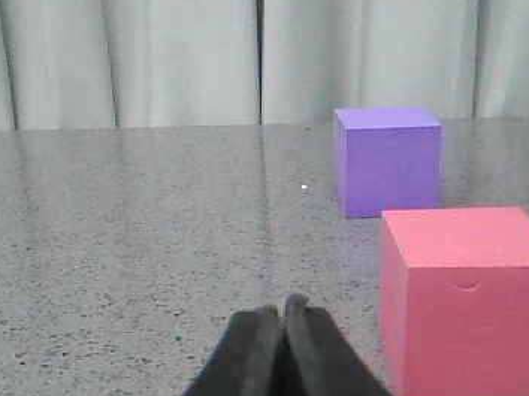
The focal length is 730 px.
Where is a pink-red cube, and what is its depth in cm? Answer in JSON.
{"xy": [475, 281], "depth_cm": 25.6}
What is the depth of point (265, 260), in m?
0.41
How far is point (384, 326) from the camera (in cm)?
30.7
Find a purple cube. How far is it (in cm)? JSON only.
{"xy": [386, 147], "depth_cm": 45.5}
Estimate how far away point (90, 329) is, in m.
0.34
